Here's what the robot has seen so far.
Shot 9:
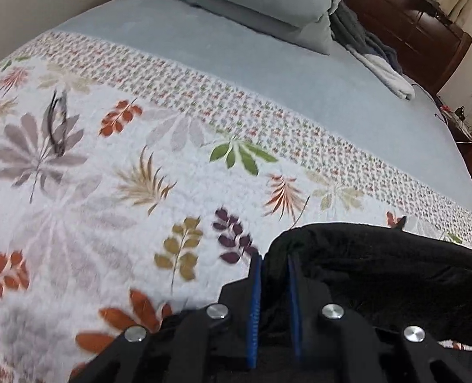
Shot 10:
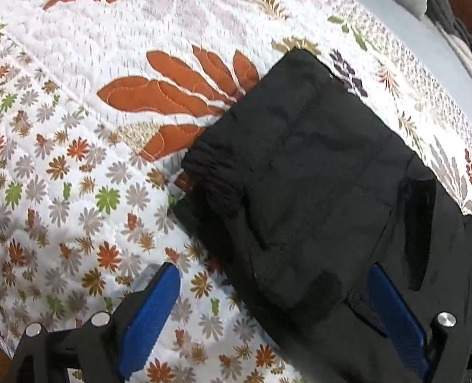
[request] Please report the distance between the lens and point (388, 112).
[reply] Approximately 31 centimetres
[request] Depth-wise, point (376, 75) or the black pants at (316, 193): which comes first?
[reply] The black pants at (316, 193)
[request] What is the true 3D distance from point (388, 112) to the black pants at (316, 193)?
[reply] Approximately 26 centimetres
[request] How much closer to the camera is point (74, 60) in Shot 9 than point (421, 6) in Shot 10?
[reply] 24 centimetres
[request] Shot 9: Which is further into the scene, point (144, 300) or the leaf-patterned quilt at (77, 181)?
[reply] The leaf-patterned quilt at (77, 181)
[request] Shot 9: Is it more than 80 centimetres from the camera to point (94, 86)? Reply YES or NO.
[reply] NO
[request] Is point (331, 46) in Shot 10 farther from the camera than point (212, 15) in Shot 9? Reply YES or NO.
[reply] NO
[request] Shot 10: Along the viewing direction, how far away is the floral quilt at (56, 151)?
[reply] Approximately 12 centimetres
